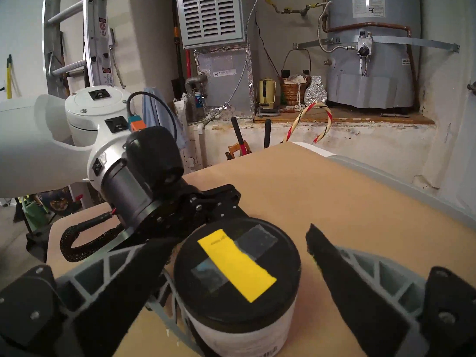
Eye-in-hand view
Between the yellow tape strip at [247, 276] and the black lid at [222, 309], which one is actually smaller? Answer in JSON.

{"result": "yellow tape strip"}

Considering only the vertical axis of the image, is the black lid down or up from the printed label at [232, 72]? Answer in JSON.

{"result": "down"}

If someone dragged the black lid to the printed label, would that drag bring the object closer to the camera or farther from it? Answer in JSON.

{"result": "farther"}

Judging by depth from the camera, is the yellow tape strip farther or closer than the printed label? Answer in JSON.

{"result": "closer"}

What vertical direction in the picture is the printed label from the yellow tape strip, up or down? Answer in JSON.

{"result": "up"}

